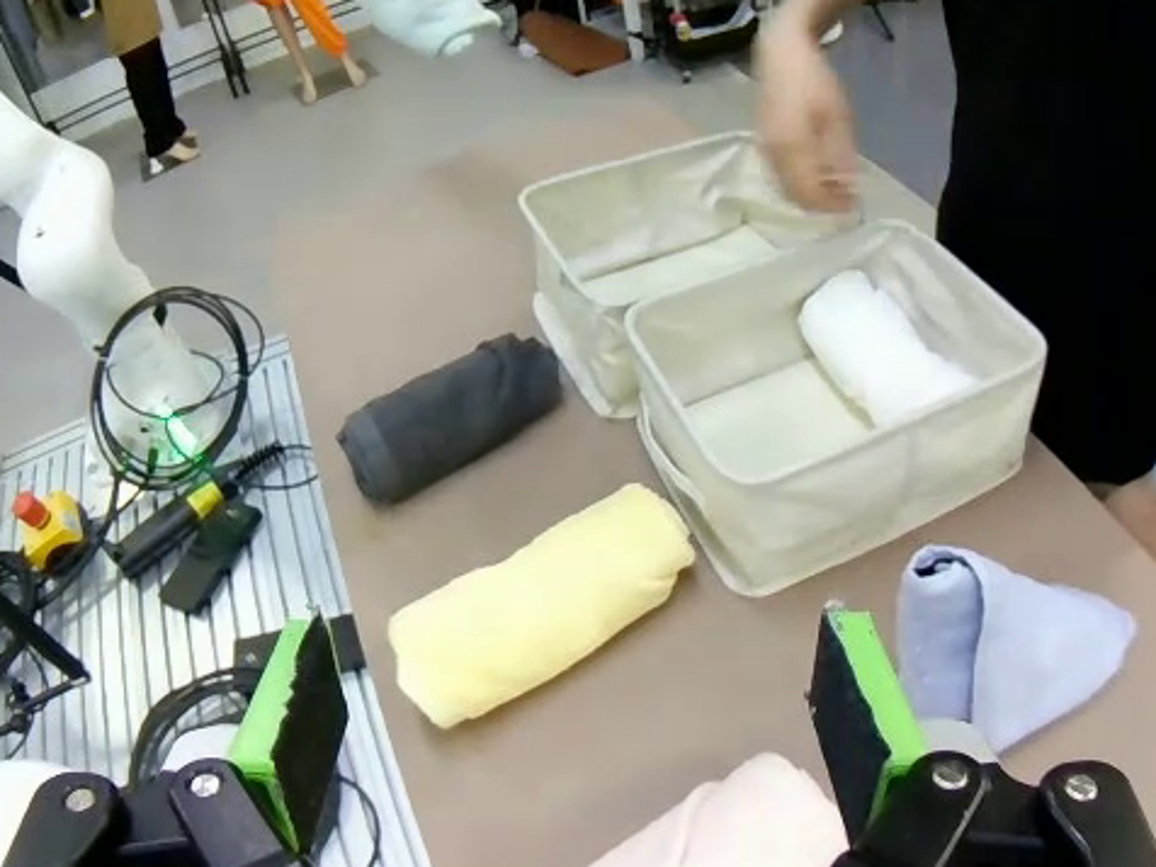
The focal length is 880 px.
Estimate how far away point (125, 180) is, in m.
3.476
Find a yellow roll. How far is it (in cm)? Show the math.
Pixel: (513, 622)
Endpoints: (402, 683), (686, 529)
Apparent size = sqrt((686 - 402)**2 + (683 - 529)**2) = 323 px
True size ~ 23.4 cm
Depth = focal length * true size / apparent size = 880 * 23.4 / 323 = 63.8 cm
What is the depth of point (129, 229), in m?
3.115
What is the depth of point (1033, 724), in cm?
51.2
